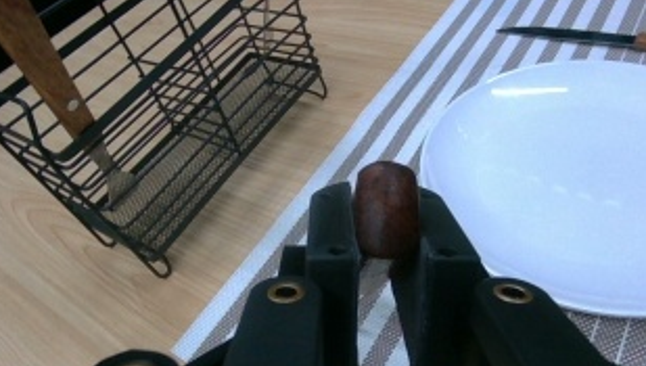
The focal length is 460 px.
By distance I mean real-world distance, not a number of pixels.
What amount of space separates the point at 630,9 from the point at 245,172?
354 millimetres

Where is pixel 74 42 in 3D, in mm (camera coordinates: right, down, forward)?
(-154, -86, 285)

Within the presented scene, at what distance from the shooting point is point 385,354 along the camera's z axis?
240mm

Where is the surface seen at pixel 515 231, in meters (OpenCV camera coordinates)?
(0.115, 0.029, 0.268)

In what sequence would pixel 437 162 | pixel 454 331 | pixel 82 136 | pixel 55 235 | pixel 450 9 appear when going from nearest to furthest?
pixel 454 331 < pixel 82 136 < pixel 437 162 < pixel 55 235 < pixel 450 9

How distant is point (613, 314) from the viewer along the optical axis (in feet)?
0.688

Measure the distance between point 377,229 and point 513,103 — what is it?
0.287 meters

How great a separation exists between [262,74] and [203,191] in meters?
0.146

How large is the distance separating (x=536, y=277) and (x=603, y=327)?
4.0 centimetres

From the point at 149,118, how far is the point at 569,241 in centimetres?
37.6

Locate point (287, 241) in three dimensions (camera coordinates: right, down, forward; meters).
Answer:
(-0.024, 0.040, 0.306)

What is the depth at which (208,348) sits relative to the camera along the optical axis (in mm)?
267

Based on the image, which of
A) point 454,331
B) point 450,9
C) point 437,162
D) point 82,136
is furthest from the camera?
point 450,9

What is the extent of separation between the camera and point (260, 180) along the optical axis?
0.352 metres

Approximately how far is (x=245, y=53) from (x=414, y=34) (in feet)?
0.575

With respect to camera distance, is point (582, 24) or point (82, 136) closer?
point (82, 136)

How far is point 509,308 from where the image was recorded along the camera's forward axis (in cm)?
6.6

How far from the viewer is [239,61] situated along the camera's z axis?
44.0 centimetres

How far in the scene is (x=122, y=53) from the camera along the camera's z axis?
0.552 m

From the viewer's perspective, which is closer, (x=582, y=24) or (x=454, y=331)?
(x=454, y=331)

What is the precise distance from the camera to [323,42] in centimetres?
46.5

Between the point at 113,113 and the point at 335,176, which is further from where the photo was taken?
the point at 335,176

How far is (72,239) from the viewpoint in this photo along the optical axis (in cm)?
35.5
